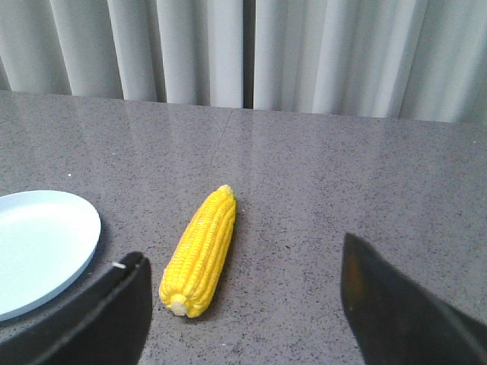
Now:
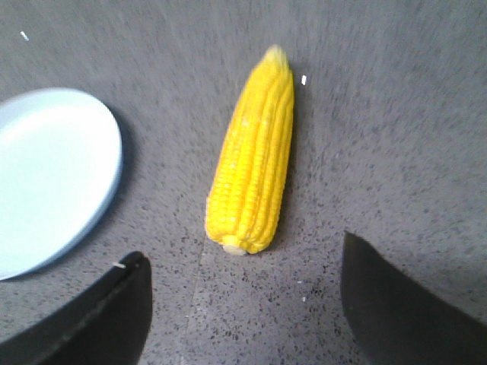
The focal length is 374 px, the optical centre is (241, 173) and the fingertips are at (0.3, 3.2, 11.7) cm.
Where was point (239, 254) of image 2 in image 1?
[181, 314]
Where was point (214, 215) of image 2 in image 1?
[169, 277]
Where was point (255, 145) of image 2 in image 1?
[205, 236]
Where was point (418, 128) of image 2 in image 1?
[316, 249]
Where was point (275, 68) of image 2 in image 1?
[224, 195]
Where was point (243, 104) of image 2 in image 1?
[200, 212]
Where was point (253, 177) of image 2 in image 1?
[201, 255]
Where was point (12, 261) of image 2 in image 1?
out of view
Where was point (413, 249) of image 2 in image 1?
[307, 326]
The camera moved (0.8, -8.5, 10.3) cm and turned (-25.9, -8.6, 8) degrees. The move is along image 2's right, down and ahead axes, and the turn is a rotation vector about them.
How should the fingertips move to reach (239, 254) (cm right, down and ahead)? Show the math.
Match in image 1: (181, 314)
Lens distortion: small
Corrected for the turn = (181, 314) rotated by (25.9, 8.6, -8) degrees = (248, 141)
Disparity in y = 141 − 254 = -113 px
Pixels from centre = 141 − 173 = -32 px
Depth = (focal length × move down − pixels from centre × move ahead) / disparity = (374 × (-8.5) − (-32) × 10.3) / (-113) = (-3179 − (-329.6)) / (-113) = -2849.4 / (-113) = 25.2 cm
Right of the camera = (x − centre x) × depth / focal length = (239 − 241) × 25.2 / 374 = -0.1 cm
Down from the camera = (y − centre y) × depth / focal length = (254 − 173) × 25.2 / 374 = 5.5 cm
Offset = (right, down, depth) − fingertips = (-0.1, 5.5, 25.2) − (0.3, 3.2, 11.7) = (-0.4, 2.3, 13.5) cm
Between the fingers? no
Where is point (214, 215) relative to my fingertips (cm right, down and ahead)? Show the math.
Match in image 1: (169, 277)
Lens distortion: small
Corrected for the turn = (169, 277) rotated by (25.9, 8.6, -8) degrees = (231, 109)
Disparity in y = 109 − 215 = -106 px
Pixels from centre = 109 − 173 = -64 px
Depth = (focal length × move down − pixels from centre × move ahead) / disparity = (374 × (-8.5) − (-64) × 10.3) / (-106) = (-3179 − (-659.2)) / (-106) = -2519.8 / (-106) = 23.8 cm
Right of the camera = (x − centre x) × depth / focal length = (214 − 241) × 23.8 / 374 = -1.7 cm
Down from the camera = (y − centre y) × depth / focal length = (215 − 173) × 23.8 / 374 = 2.7 cm
Offset = (right, down, depth) − fingertips = (-1.7, 2.7, 23.8) − (0.3, 3.2, 11.7) = (-2.0, -0.5, 12.1) cm
Between the fingers? no
